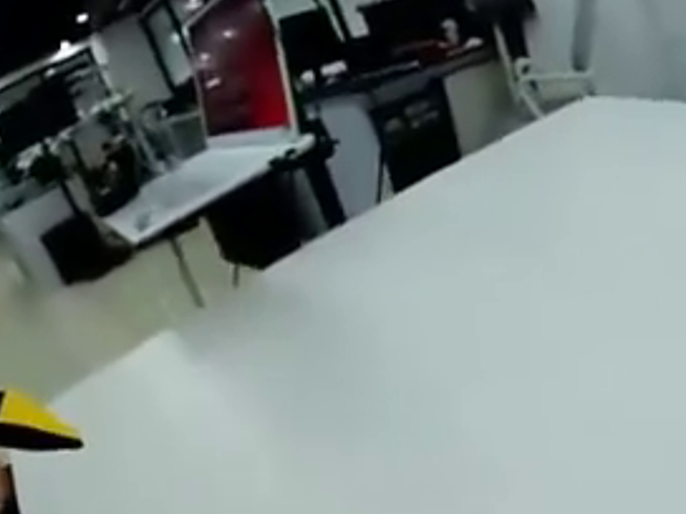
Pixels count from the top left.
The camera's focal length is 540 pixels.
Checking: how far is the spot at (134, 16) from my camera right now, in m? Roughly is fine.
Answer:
5.07
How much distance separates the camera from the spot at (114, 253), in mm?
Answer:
3611
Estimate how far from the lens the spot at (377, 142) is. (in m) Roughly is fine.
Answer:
2.18
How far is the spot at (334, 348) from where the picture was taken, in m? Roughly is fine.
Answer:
0.44
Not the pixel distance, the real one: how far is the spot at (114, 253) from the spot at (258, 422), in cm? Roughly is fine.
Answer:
361
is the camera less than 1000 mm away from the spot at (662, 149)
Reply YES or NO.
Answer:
YES
